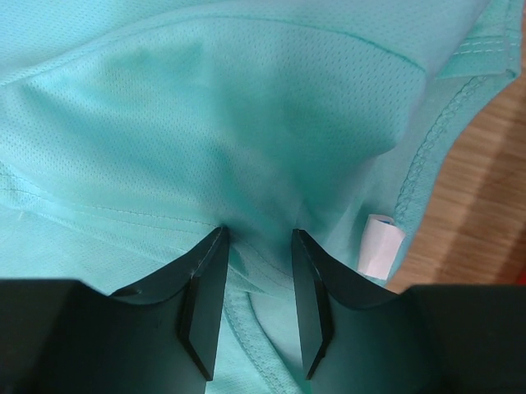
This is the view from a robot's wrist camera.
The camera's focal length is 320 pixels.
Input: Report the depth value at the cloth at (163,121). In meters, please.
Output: Roughly 0.139 m.
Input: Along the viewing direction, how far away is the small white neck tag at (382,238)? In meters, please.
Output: Looks like 0.140 m.
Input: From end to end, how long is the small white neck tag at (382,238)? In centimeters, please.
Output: 2.7 cm or so.
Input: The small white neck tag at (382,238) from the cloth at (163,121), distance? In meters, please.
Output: About 0.108 m.
